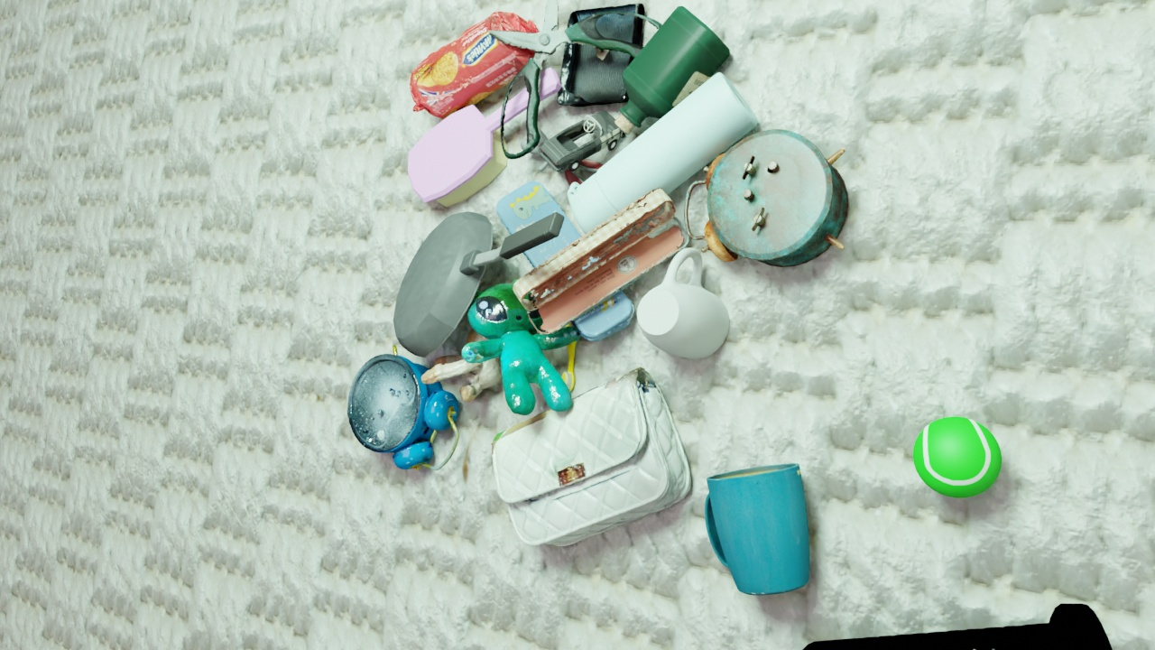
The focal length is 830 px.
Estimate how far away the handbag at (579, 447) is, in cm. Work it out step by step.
Edges: (503, 501), (676, 425)
True span ≈ 19.3 cm
Apparent span = √((676 − 503)² + (501 − 425)²) = 189 px
Distance = focal length × true span ÷ apparent span = 830 × 19.3 ÷ 189 = 84.8 cm
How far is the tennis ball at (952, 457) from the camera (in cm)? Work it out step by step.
Edges: (912, 457), (1002, 457)
True span ≈ 7.2 cm
Apparent span = 1002 − 912 = 90 px
Distance = focal length × true span ÷ apparent span = 830 × 7.2 ÷ 90 = 66.4 cm
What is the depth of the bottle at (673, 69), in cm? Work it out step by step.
Edges: (708, 27), (626, 118)
True span ≈ 12.7 cm
Apparent span = √((708 − 626)² + (118 − 27)²) = 122 px
Distance = focal length × true span ÷ apparent span = 830 × 12.7 ÷ 122 = 86.4 cm
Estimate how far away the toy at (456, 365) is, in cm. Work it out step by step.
Edges: (425, 383), (481, 335)
True span ≈ 8.4 cm
Apparent span = √((481 − 425)² + (383 − 335)²) = 74 px
Distance = focal length × true span ÷ apparent span = 830 × 8.4 ÷ 74 = 94.2 cm
